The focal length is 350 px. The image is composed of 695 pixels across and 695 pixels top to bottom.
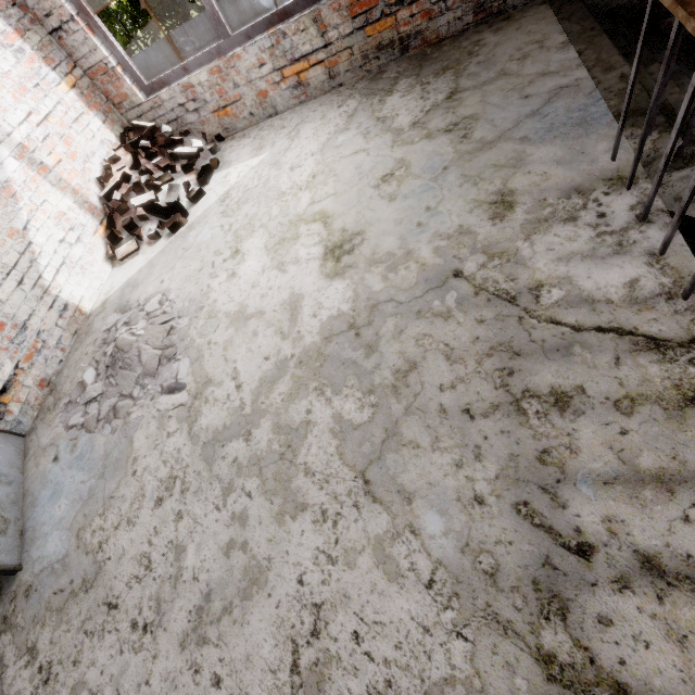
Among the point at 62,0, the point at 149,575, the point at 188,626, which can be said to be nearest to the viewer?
the point at 188,626

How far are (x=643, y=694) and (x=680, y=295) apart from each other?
1.50m

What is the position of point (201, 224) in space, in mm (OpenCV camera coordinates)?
(-1520, -1282, 3615)

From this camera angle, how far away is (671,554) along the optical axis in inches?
46.4

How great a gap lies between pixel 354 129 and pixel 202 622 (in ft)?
12.7

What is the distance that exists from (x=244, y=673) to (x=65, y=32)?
5.72 metres

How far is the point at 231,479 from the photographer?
1.99 meters

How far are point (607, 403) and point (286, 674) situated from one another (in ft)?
5.74

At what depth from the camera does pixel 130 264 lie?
3797 mm

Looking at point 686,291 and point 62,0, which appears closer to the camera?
point 686,291

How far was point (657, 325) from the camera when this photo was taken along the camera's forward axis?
1.53 metres

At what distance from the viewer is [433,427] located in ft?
5.54

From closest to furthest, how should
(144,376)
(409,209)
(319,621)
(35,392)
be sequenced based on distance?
1. (319,621)
2. (409,209)
3. (144,376)
4. (35,392)

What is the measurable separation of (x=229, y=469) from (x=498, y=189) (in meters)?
2.43

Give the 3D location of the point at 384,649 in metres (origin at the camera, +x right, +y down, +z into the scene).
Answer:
(0.15, 1.18, 1.35)

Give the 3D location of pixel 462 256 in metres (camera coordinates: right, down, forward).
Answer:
(0.70, -0.55, 2.12)

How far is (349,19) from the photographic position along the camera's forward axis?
3391 mm

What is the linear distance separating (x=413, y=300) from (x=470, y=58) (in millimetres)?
2669

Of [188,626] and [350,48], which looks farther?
[350,48]

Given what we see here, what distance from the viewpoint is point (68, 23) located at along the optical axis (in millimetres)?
3555

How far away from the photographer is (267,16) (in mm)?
3504

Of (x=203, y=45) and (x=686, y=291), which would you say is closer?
(x=686, y=291)

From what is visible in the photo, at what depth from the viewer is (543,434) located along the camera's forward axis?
149 centimetres
